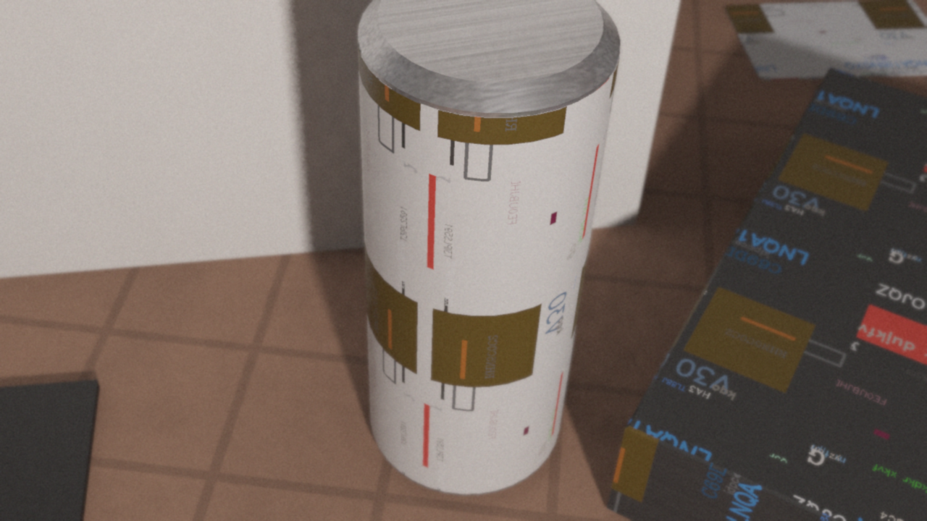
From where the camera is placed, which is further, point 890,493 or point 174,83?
point 174,83

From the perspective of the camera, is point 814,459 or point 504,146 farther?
point 814,459

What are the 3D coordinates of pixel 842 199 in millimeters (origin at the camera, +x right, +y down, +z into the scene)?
(114, -18, 335)

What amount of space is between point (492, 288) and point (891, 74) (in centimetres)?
27.8

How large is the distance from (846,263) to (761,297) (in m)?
0.03

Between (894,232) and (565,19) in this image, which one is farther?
(894,232)

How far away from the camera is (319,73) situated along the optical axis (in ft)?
1.03

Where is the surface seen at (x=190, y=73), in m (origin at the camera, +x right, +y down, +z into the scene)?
(-0.076, -0.052, 0.308)

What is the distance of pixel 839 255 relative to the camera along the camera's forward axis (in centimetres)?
31.8

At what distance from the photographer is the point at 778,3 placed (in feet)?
1.58

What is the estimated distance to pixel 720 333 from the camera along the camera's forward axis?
294mm

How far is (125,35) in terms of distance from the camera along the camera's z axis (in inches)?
11.68

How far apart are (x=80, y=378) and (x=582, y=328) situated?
0.15m

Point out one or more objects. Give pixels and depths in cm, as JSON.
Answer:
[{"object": "card", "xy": [832, 38], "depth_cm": 46.3}]

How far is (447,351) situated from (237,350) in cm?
10.1

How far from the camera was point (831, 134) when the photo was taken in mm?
358

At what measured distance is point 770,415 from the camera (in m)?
0.28

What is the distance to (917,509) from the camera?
25.7 cm
